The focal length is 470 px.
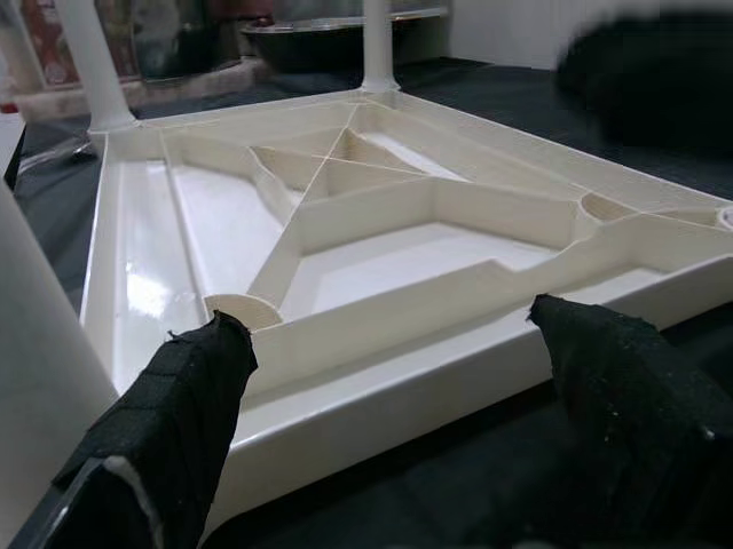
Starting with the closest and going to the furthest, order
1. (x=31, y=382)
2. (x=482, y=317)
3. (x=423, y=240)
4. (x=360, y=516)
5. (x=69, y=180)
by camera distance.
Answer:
(x=31, y=382) → (x=360, y=516) → (x=482, y=317) → (x=423, y=240) → (x=69, y=180)

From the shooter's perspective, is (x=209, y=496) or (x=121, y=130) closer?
(x=209, y=496)

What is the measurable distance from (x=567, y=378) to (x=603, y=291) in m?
0.126

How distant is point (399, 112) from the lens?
44.1cm

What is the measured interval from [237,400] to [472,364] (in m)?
0.076

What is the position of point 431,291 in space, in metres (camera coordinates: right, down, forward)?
(0.024, 0.007, 0.172)

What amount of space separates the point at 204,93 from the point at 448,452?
2.168ft

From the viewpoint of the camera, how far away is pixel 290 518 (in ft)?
0.436

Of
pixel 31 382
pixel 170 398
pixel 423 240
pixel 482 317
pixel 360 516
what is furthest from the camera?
pixel 423 240

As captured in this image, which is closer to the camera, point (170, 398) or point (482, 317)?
point (170, 398)

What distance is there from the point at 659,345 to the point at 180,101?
0.659 metres

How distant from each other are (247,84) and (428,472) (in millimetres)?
697

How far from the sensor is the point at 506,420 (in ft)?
0.513

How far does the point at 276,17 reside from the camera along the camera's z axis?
0.879 m

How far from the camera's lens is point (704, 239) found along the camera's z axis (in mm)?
193

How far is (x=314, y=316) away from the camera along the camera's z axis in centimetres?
15.7

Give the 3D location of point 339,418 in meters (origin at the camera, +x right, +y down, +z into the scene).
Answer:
(-0.007, 0.040, 0.131)

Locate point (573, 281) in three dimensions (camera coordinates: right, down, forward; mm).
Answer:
(90, 4, 203)

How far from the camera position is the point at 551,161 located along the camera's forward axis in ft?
0.952

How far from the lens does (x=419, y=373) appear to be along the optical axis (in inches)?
5.38

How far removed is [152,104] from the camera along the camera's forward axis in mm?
606

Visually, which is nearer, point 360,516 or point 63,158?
point 360,516

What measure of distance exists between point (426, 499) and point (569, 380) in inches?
2.76
